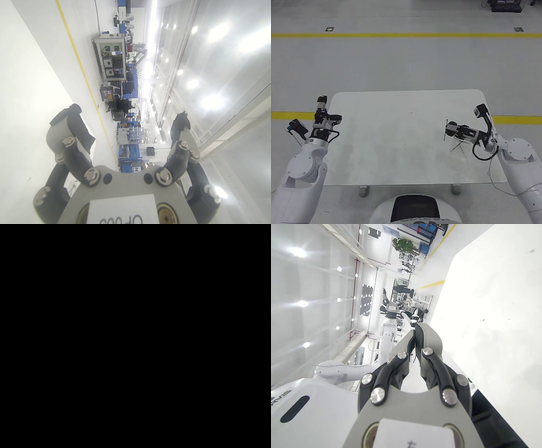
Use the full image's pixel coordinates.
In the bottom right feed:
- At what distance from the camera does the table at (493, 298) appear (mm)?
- It's 321 millimeters away.
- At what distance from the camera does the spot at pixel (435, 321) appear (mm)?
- It's 719 millimeters away.
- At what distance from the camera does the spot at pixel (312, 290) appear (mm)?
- It's 4475 millimeters away.
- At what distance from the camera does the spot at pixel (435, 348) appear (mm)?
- It's 98 millimeters away.
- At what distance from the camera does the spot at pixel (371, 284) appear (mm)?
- It's 7034 millimeters away.
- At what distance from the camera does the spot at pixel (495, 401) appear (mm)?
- It's 250 millimeters away.
